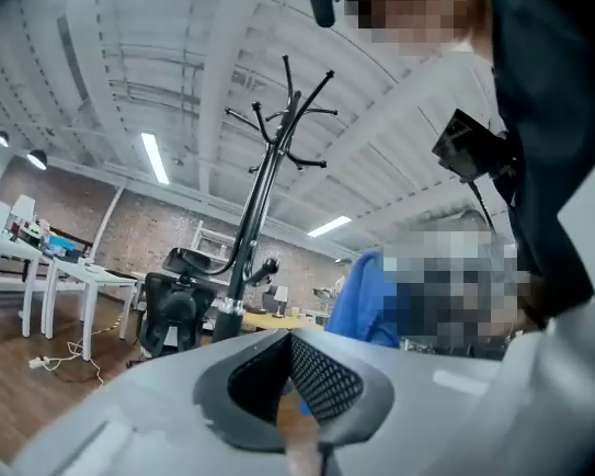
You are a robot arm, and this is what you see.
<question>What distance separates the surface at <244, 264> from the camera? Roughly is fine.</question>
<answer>0.30 meters</answer>
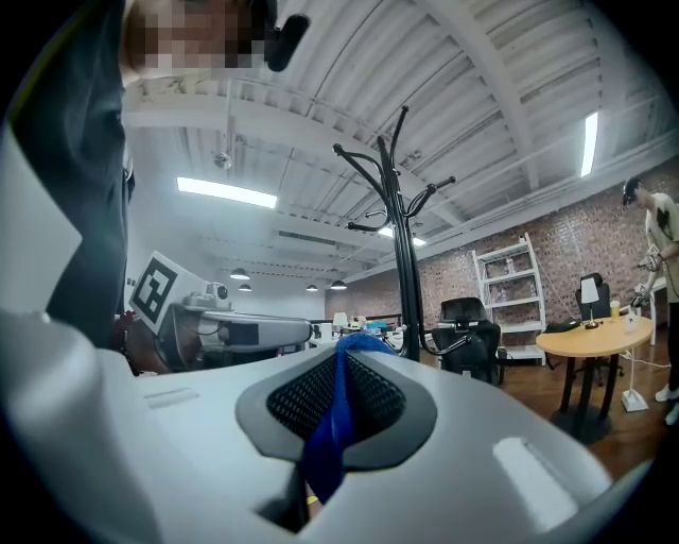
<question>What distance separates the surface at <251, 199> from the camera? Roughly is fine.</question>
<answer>1.61 meters</answer>
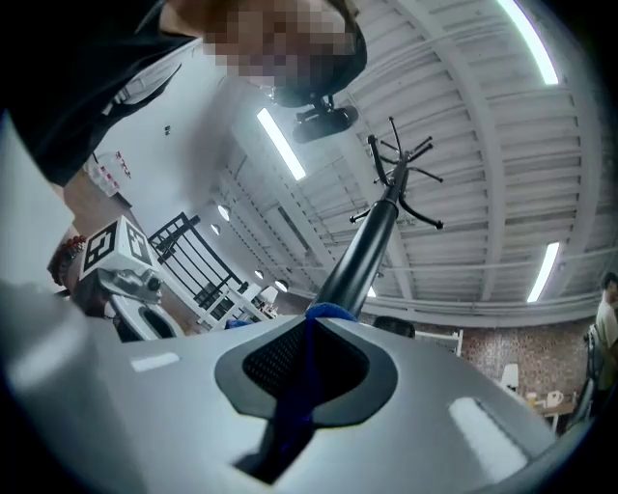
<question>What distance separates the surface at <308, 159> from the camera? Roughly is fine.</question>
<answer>2.43 meters</answer>
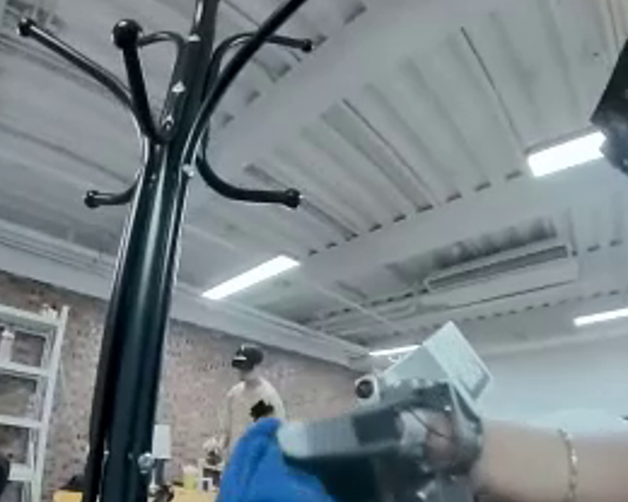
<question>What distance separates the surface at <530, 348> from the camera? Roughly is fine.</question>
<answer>4.87 meters</answer>
